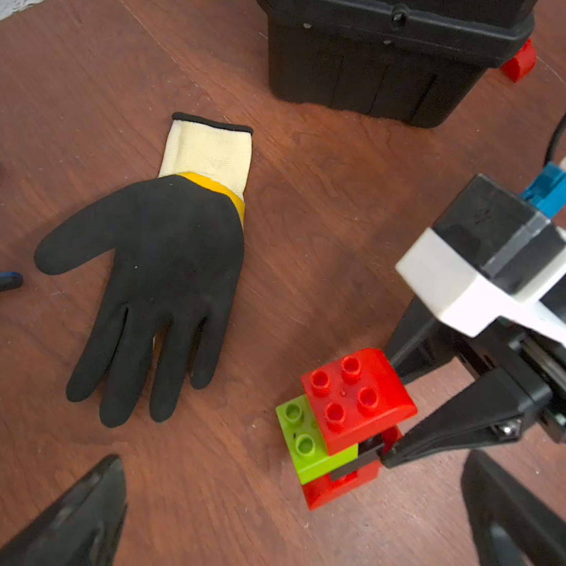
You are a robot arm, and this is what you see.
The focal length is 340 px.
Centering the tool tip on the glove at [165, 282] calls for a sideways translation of 10.3 cm left.
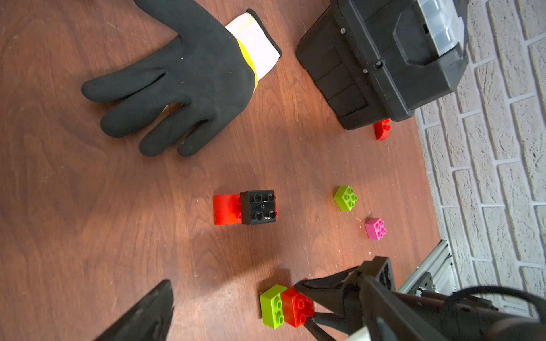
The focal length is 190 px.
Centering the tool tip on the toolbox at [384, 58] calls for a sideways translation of 16.4 cm right.
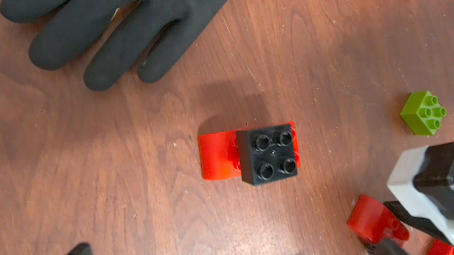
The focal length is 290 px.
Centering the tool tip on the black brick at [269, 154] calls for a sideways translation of 2.0 cm right.
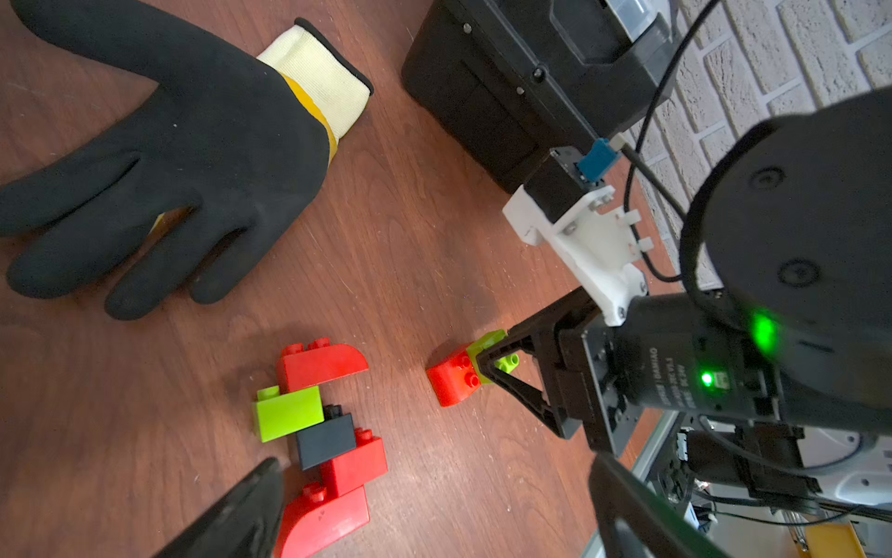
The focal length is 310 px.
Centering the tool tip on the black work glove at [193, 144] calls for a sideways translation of 14.9 cm left.
